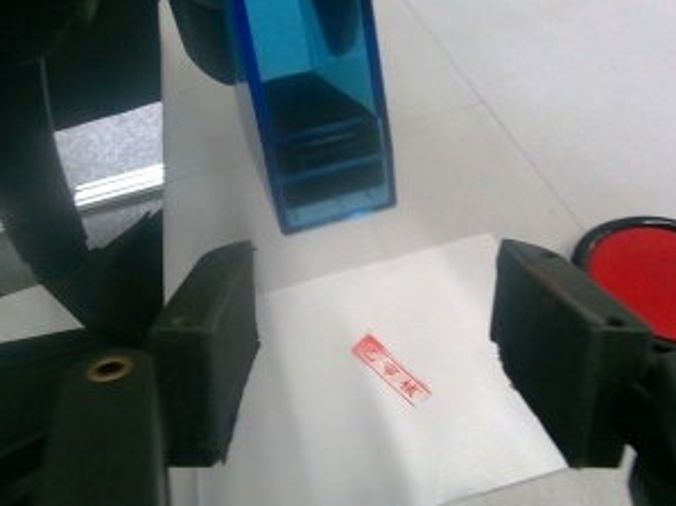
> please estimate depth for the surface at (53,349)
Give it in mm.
249 mm
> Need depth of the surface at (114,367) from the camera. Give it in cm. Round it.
7 cm
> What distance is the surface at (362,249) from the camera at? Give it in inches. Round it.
9 in
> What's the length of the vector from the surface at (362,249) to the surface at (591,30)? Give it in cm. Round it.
24 cm
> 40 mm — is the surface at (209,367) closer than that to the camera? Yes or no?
no
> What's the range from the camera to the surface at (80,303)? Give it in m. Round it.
0.30 m
